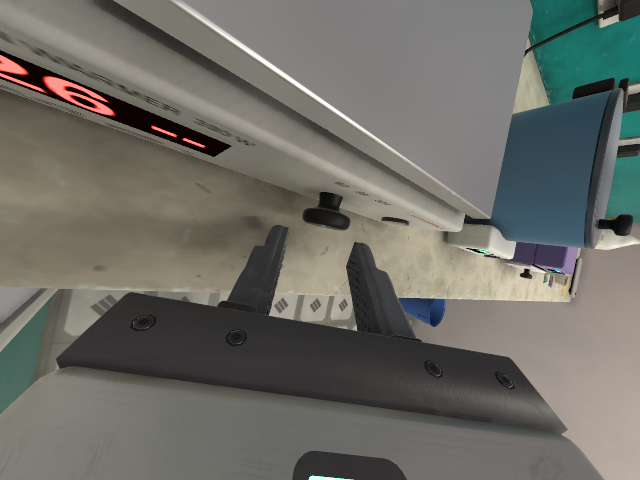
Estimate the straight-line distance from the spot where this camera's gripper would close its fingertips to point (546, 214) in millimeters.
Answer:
253

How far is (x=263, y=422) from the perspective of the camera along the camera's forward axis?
0.041 meters

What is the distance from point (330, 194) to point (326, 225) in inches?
0.77

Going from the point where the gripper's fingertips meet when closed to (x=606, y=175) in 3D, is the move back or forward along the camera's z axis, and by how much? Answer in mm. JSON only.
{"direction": "forward", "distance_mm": 85}

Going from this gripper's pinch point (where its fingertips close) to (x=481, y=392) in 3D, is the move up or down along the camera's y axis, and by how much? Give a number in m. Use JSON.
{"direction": "down", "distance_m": 0.033}

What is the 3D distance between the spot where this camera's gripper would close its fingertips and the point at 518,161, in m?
0.247

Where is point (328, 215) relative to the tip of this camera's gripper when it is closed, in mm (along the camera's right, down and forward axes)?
(6, -19, -21)

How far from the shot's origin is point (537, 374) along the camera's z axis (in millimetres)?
1423

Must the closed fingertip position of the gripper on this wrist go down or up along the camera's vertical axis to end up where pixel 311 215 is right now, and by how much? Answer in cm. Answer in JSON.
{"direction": "up", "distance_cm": 1.9}

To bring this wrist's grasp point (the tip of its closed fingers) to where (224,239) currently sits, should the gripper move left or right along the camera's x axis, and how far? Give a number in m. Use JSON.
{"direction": "left", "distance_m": 0.058}

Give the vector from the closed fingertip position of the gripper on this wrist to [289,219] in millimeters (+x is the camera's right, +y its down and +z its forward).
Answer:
(-21, -20, 20)

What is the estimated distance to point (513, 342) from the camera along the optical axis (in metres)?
1.531

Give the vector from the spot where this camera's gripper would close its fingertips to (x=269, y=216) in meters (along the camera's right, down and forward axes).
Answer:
(-0.034, -0.021, 0.010)

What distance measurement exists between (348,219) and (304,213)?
26 millimetres

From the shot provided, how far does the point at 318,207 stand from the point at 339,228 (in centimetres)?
1.8

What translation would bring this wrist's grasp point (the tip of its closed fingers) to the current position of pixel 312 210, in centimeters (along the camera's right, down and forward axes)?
(-0.3, -2.2, -1.7)

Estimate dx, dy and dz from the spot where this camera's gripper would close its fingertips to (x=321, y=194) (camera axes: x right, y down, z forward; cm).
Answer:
(0.2, -3.3, -1.0)

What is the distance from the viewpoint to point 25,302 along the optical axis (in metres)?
0.501

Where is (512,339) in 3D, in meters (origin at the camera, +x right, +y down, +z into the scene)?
(1.254, 0.648, 1.537)

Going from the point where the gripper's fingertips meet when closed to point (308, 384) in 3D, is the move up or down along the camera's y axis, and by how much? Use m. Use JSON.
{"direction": "down", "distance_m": 0.026}
